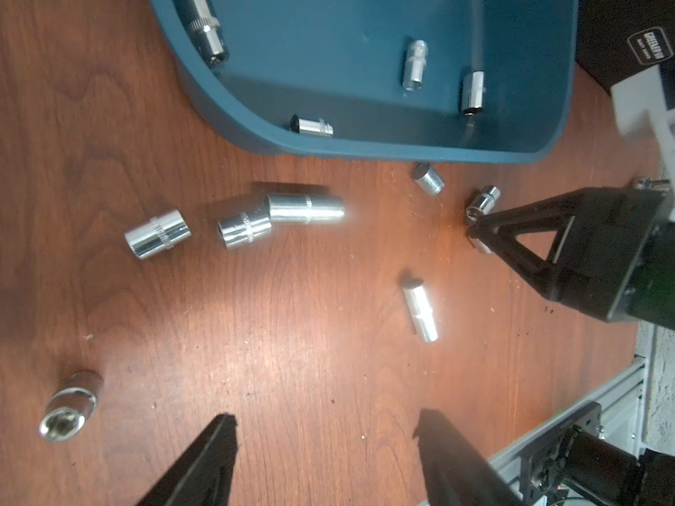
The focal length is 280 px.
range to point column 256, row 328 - 0.17 m.
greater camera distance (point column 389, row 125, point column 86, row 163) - Point column 389, row 125.
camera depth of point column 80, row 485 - 0.13 m.
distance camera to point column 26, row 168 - 0.12 m.
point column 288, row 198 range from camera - 0.16 m.
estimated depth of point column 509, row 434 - 0.33 m.
